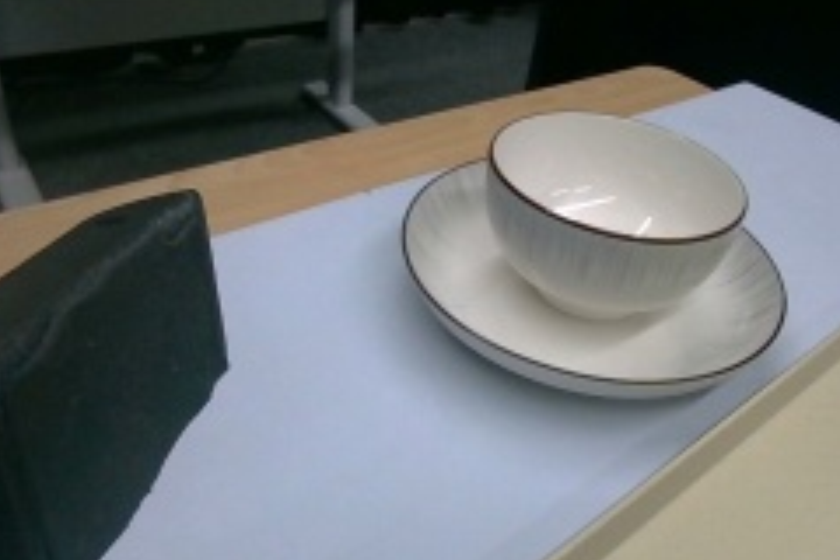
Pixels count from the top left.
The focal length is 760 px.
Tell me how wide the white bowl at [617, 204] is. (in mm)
It measures about 110mm.

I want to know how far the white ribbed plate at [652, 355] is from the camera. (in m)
That's 0.343m.

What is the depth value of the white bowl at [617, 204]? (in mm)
Approximately 389mm.

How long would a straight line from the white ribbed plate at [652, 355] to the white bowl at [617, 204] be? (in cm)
They're about 8.6cm apart.

